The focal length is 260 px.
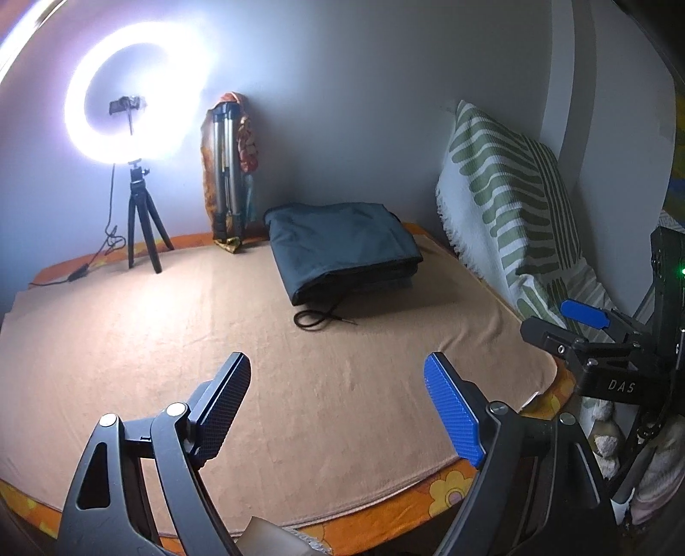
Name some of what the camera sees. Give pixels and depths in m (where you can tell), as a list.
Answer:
- tan blanket (171, 342): 0.287 m
- ring light (137, 90)
- pants (343, 252): 0.407 m
- black drawstring (320, 319): 0.364 m

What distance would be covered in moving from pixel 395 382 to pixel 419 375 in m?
0.036

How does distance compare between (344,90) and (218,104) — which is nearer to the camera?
(218,104)

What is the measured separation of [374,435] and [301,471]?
84 millimetres

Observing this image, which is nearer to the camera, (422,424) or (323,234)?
(422,424)

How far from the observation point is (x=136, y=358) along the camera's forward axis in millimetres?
254

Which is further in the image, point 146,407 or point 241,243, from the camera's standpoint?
point 241,243

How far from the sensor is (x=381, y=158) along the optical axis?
579mm

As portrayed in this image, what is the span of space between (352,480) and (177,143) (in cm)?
60.4

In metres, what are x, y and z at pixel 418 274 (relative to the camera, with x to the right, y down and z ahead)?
(0.155, -0.017, 0.491)

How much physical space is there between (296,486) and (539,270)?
64.4 cm

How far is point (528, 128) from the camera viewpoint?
2.058ft

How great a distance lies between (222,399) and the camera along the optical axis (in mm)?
84

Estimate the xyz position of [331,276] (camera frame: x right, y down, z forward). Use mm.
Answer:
(-10, -9, 379)

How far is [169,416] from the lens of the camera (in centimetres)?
6.5

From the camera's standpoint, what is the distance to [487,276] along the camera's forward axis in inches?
20.51

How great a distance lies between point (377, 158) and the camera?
57.6 cm

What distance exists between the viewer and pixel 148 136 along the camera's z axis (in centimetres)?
34.8
